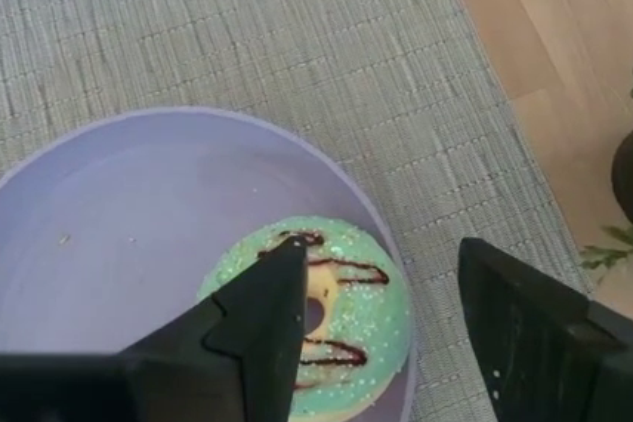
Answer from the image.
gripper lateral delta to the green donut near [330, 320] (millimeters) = left: 13
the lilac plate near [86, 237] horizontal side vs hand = left
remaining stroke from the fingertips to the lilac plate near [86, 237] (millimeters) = 102
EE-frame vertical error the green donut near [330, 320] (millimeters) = down: 49
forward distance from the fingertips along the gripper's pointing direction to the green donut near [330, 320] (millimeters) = 52
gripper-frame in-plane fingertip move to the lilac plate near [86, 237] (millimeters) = left: 125, down: 39
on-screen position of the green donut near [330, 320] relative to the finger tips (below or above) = below
